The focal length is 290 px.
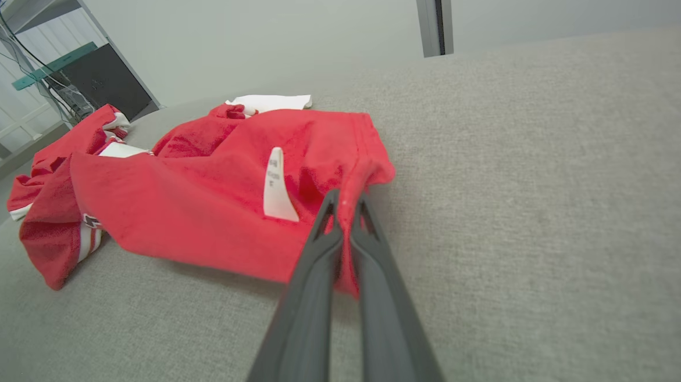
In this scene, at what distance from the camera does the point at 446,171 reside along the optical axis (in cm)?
18.2

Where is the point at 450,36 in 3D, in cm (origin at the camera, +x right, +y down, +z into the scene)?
(22.5, -31.6, 55.9)

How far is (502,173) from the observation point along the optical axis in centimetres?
16.8

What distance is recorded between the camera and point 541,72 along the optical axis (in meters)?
0.233

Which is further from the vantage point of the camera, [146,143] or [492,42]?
[492,42]

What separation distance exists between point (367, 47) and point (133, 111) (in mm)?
1927

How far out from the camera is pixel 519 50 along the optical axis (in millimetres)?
282

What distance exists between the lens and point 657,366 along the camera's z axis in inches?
3.61

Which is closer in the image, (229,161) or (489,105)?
(229,161)

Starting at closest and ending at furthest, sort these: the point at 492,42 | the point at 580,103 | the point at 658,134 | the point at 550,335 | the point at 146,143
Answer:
1. the point at 550,335
2. the point at 658,134
3. the point at 580,103
4. the point at 146,143
5. the point at 492,42

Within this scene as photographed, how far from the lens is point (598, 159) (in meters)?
0.153

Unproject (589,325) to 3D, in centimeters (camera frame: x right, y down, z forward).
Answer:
(9.9, 5.4, 10.7)

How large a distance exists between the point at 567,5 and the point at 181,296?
688 millimetres

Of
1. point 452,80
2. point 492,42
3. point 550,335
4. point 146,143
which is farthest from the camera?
point 492,42

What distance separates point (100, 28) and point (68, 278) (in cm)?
99.1

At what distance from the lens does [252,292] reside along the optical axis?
0.557ft

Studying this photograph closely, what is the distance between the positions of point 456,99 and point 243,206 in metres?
0.193

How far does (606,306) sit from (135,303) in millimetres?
265

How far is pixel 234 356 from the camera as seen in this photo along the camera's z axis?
5.89 inches

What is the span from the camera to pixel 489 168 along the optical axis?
6.83 inches

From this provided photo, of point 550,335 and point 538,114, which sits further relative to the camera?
point 538,114

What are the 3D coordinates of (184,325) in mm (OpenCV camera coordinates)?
(-93, 81, 171)

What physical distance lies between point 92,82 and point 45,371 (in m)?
2.112
